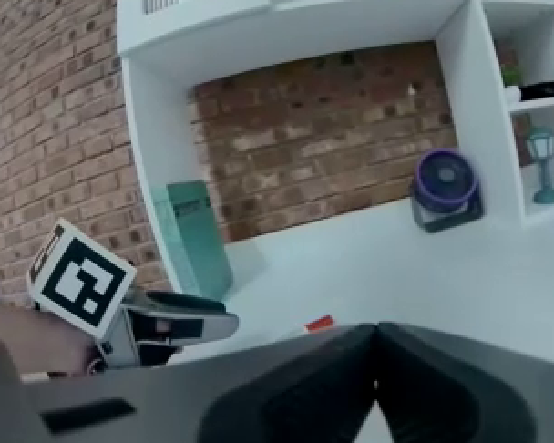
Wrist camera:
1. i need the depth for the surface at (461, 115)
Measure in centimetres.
53.6 cm
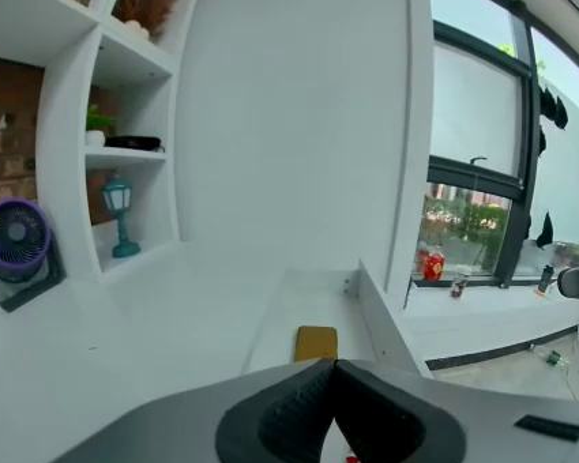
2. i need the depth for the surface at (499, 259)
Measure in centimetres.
93.9 cm
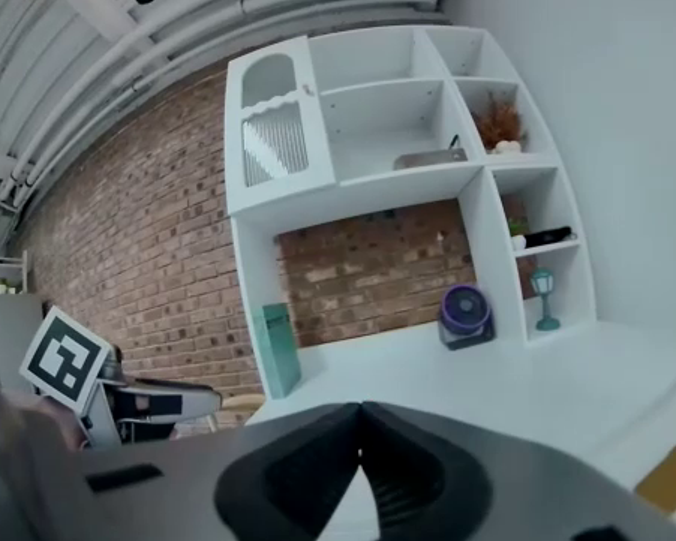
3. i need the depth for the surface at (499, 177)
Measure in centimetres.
55.3 cm
